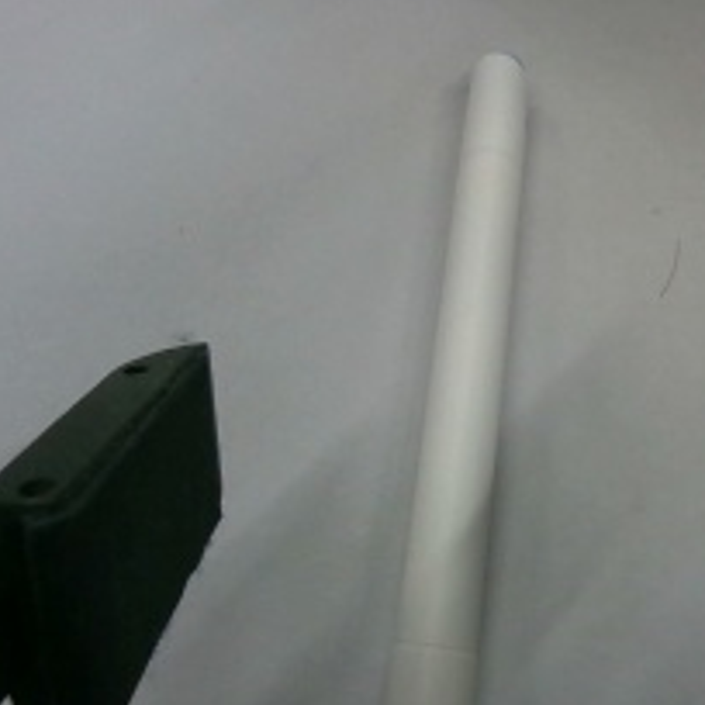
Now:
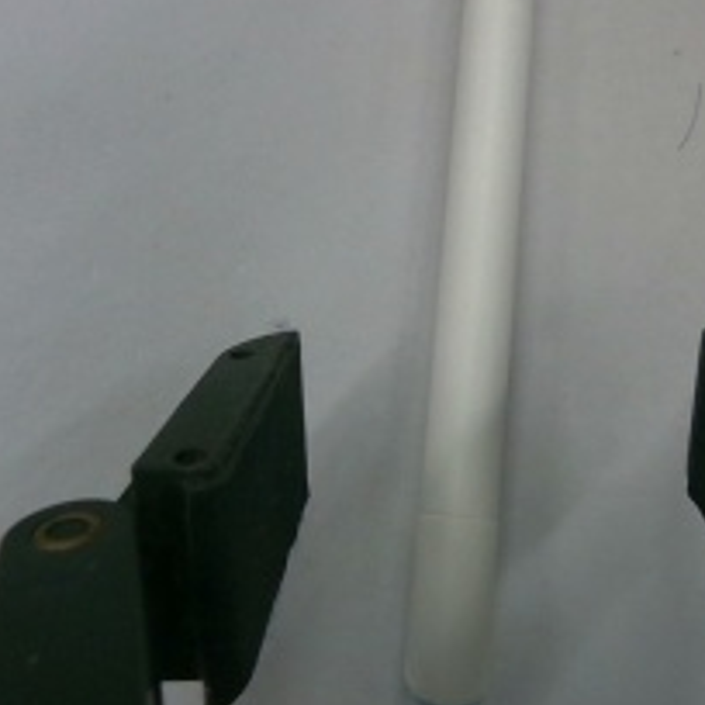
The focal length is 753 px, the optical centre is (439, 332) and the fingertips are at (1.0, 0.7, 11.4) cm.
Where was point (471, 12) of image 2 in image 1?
[465, 168]
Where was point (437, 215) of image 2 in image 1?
[425, 347]
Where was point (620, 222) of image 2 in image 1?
[605, 361]
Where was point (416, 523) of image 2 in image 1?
[389, 655]
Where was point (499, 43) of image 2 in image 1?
[489, 195]
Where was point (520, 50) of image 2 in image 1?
[508, 202]
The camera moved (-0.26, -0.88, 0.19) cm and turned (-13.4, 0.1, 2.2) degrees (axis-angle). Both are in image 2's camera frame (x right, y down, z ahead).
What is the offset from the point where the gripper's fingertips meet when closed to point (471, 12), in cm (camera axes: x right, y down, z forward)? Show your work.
In image 1: (465, 168)
Lens distortion: small
With the camera's turn undone = (465, 168) rotated by (13.4, -0.1, -2.2) degrees = (455, -31)
Disparity in y = -31 − 12 = -43 px
Pixels from centre = -31 − 332 = -363 px
Depth = (focal length × move down − pixels from centre × move ahead) ÷ disparity = (753 × (-0.88) − (-363) × 0.19) ÷ (-43) = (-662.64 − (-68.97)) ÷ (-43) = -593.67 ÷ (-43) = 13.8 cm
Right of the camera = (x − centre x) × depth ÷ focal length = (471 − 439) × 13.8 ÷ 753 = 0.6 cm
Down from the camera = (y − centre y) × depth ÷ focal length = (12 − 332) × 13.8 ÷ 753 = -5.9 cm
From the fingertips = (right, down, depth) − fingertips = (0.6, -5.9, 13.8) − (1.0, 0.7, 11.4) = (-0.4, -6.6, 2.4) cm
Would the fingertips close on that exact spot? no
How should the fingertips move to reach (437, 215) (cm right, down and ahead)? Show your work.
In image 1: (425, 347)
Lens distortion: small
With the camera's turn undone = (425, 347) rotated by (13.4, -0.1, -2.2) degrees = (420, 169)
Disparity in y = 169 − 215 = -46 px
Pixels from centre = 169 − 332 = -163 px
Depth = (focal length × move down − pixels from centre × move ahead) ÷ disparity = (753 × (-0.88) − (-163) × 0.19) ÷ (-46) = (-662.64 − (-30.97)) ÷ (-46) = -631.67 ÷ (-46) = 13.7 cm
Right of the camera = (x − centre x) × depth ÷ focal length = (437 − 439) × 13.7 ÷ 753 = 0.0 cm
Down from the camera = (y − centre y) × depth ÷ focal length = (215 − 332) × 13.7 ÷ 753 = -2.1 cm
From the fingertips = (right, down, depth) − fingertips = (0.0, -2.1, 13.7) − (1.0, 0.7, 11.4) = (-1.0, -2.8, 2.3) cm
Would the fingertips close on that exact spot? no
